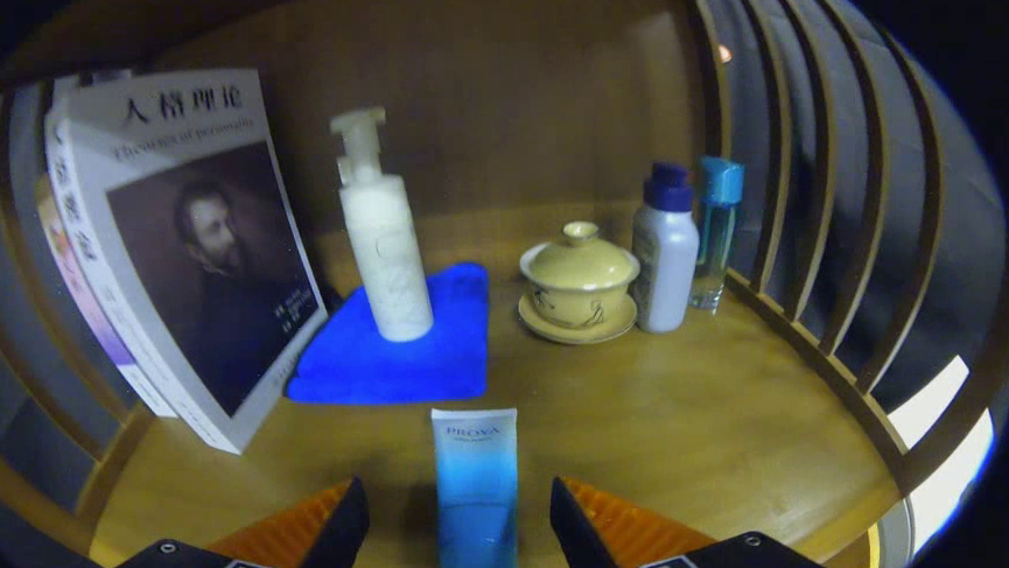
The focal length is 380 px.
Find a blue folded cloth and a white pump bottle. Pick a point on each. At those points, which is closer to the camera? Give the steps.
Blue folded cloth: at (398, 352), depth ≈ 24.8 cm
White pump bottle: at (385, 242), depth ≈ 22.4 cm
Compare the depths: 22.4 < 24.8
Closer: white pump bottle
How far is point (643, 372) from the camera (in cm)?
22.8
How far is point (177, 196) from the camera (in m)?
0.154
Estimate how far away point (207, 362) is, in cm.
18.6
